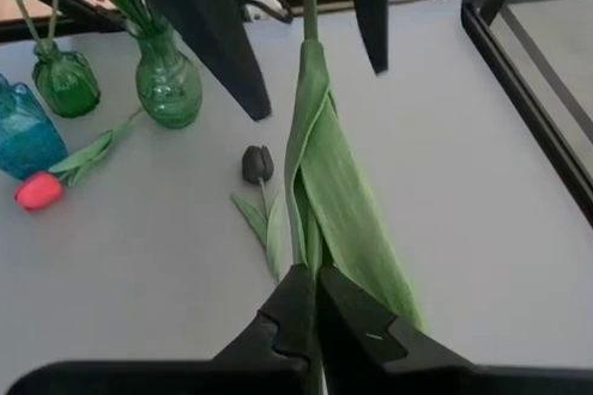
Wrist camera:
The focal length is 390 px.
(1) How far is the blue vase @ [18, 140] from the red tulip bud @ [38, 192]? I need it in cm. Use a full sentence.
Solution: The red tulip bud @ [38, 192] lies at a distance from the blue vase @ [18, 140] of about 5.9 cm.
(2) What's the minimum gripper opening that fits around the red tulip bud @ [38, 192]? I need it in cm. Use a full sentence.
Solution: The true width of the red tulip bud @ [38, 192] is 4.3 cm.
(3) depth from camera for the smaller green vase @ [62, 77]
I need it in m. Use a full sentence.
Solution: The camera sees the smaller green vase @ [62, 77] at a depth of 0.446 m.
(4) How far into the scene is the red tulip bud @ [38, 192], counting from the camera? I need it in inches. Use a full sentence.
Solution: From the lens, the red tulip bud @ [38, 192] is about 15.8 in away.
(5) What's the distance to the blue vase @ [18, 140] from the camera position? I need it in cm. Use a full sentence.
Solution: The blue vase @ [18, 140] sits 36.8 cm from the camera.
